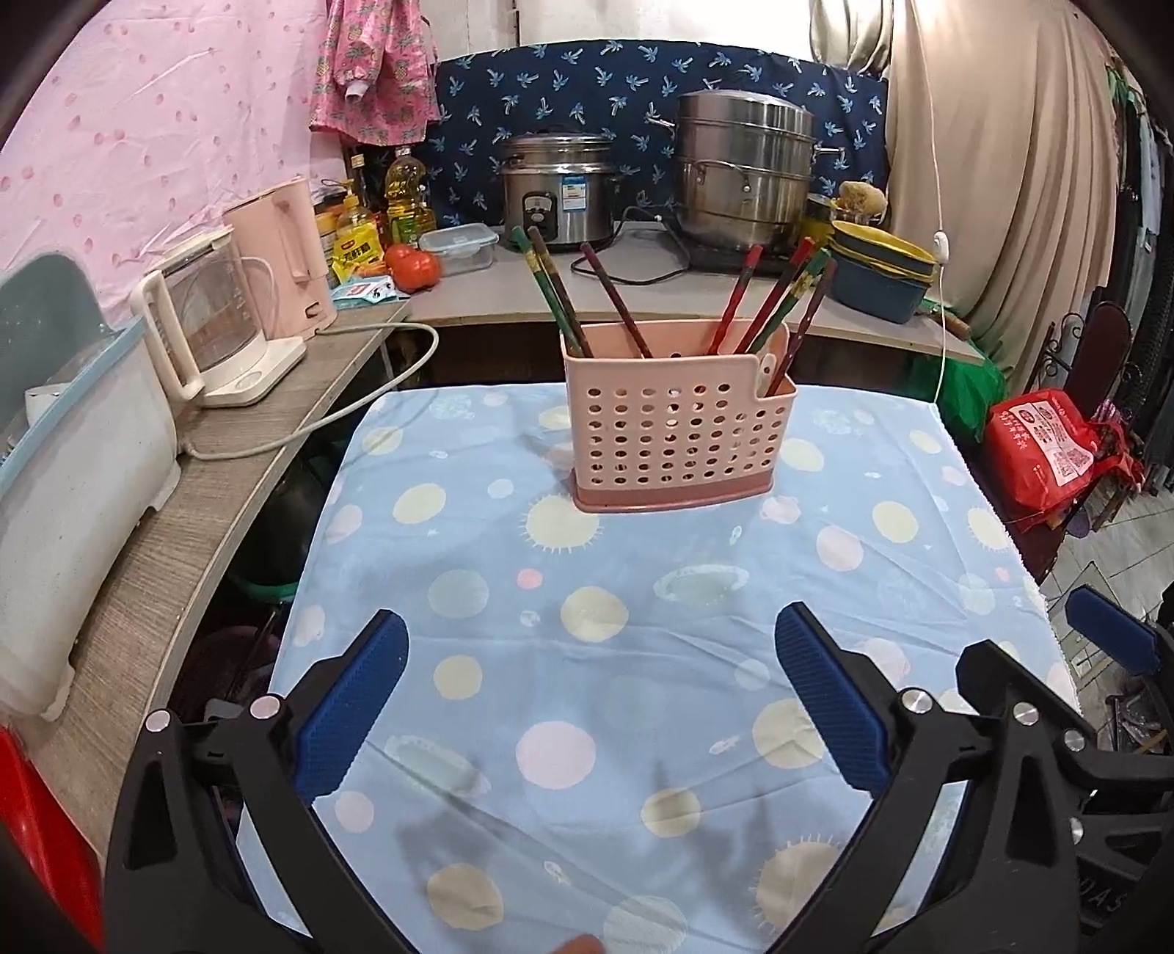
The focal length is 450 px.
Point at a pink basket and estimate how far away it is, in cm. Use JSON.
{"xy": [666, 432], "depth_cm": 33.5}
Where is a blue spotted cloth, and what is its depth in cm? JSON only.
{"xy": [593, 746], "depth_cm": 24.3}
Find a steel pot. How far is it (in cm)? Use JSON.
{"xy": [748, 150], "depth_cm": 60.4}
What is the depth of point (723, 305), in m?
0.654
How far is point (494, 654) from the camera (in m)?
0.292
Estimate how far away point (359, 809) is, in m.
0.201
